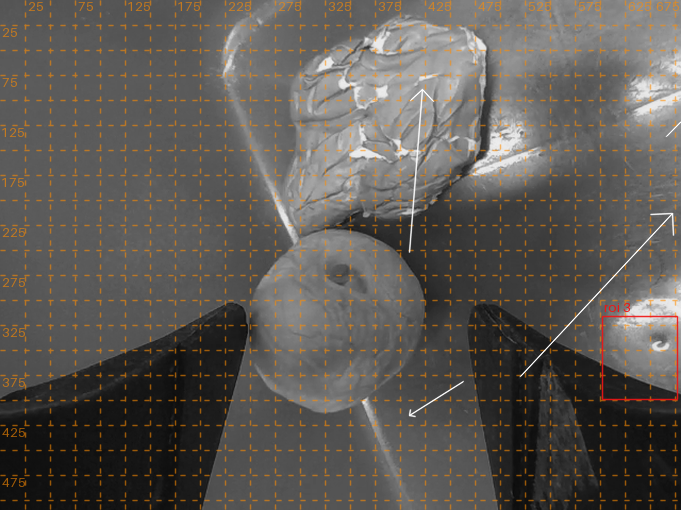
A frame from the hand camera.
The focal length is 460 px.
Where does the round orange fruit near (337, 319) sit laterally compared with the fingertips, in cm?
I'd say 0.5 cm left.
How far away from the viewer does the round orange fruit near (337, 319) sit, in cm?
13.6 cm, roughly.
